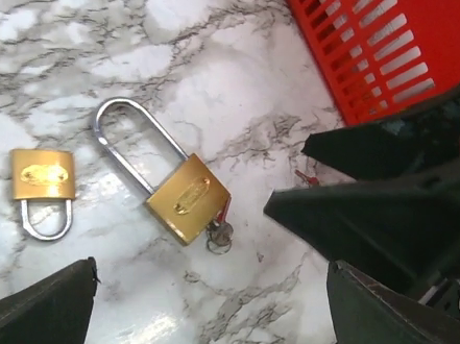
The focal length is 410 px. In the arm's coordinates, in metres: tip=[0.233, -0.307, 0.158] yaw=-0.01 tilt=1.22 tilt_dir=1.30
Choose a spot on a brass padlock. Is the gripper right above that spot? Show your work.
Brass padlock: pixel (189, 199)
Spot straight below the gripper: (91, 296)
Error right in the picture ≈ 0.060 m
Error up in the picture ≈ 0.071 m
Picture right, in the arm's axes = (cos(yaw), sin(yaw)) = (cos(-0.01), sin(-0.01)) = (1.000, -0.010)
Picture up, in the arm's axes = (-sin(yaw), cos(yaw)) = (0.010, 1.000)
Move = error right * picture right + error up * picture up = 0.060 * (1.000, -0.010) + 0.071 * (0.010, 1.000) = (0.061, 0.070) m
Goal = tip + move = (0.233, -0.307) + (0.061, 0.070) = (0.294, -0.237) m
Distance to move = sqrt(0.061^2 + 0.070^2) = 0.093 m
Lined up (within 0.02 m)? 0.093 >= 0.02, so no
